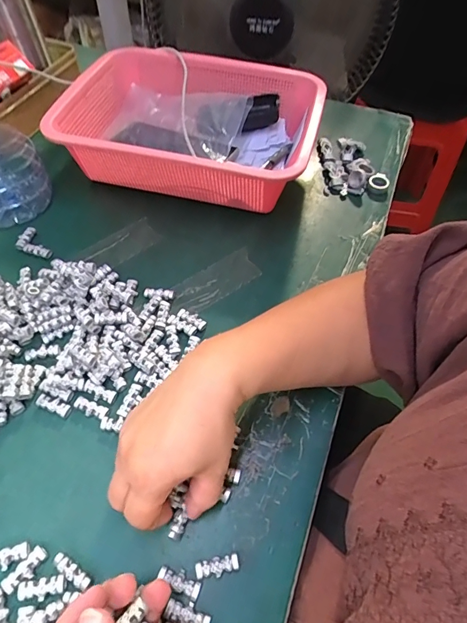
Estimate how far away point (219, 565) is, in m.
0.272
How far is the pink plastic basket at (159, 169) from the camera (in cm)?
49.6
